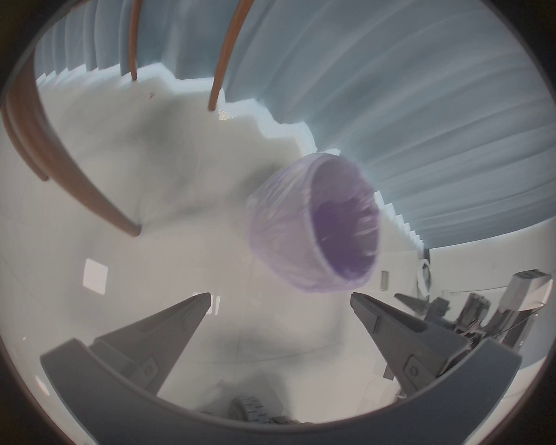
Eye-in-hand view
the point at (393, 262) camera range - 84 cm
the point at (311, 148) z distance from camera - 61 cm
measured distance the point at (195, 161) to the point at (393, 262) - 120 cm
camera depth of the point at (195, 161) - 36 cm
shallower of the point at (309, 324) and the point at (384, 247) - the point at (309, 324)
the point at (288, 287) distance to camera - 45 cm
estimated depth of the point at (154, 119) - 30 cm
